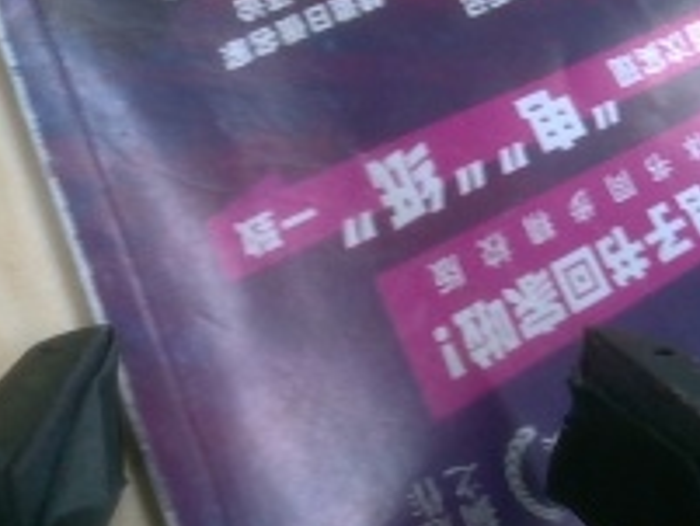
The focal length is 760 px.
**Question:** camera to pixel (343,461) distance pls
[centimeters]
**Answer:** around 11.1 centimeters

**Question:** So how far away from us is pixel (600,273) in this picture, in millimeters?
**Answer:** around 136 millimeters

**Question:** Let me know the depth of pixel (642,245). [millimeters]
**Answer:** around 141 millimeters

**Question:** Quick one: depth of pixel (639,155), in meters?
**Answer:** around 0.147 meters

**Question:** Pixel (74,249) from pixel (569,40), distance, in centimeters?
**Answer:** around 9.9 centimeters

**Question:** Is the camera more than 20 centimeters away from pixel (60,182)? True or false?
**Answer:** false

